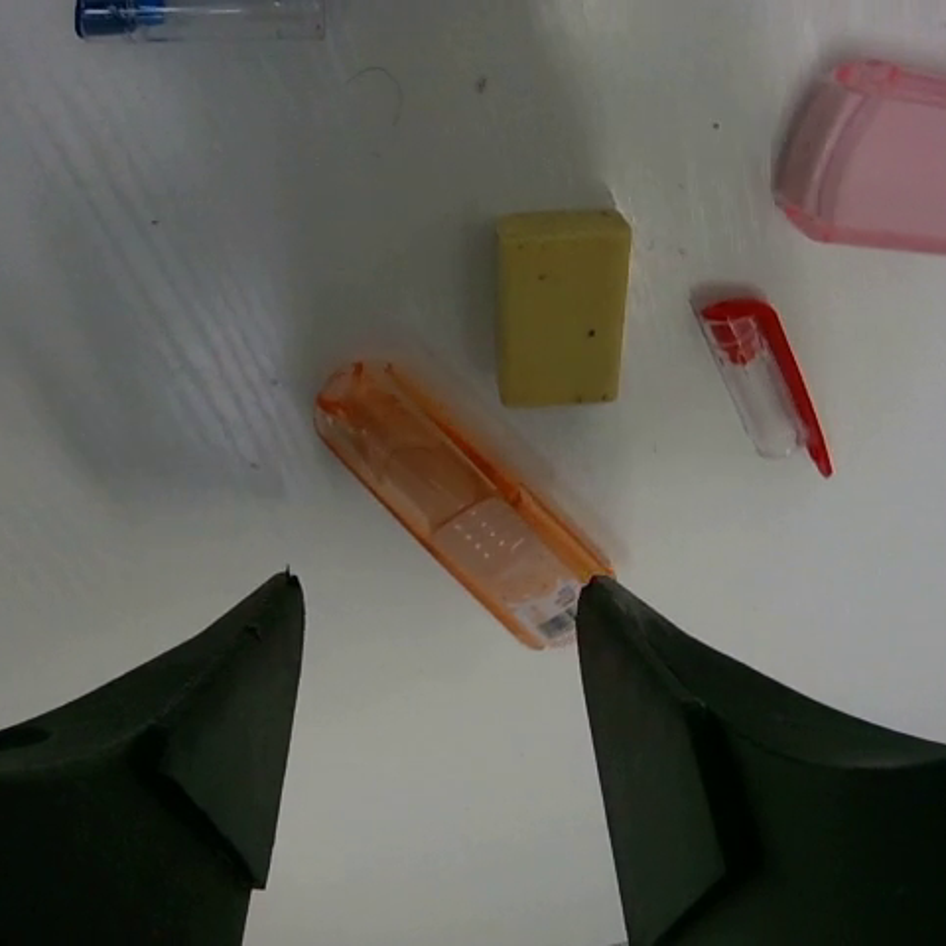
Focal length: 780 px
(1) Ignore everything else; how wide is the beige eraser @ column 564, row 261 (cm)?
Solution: 2.2 centimetres
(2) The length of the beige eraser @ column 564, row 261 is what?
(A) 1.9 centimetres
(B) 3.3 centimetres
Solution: (B) 3.3 centimetres
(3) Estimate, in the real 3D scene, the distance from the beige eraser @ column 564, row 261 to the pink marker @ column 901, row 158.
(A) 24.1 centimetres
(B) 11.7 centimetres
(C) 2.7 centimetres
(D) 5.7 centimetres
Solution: (D) 5.7 centimetres
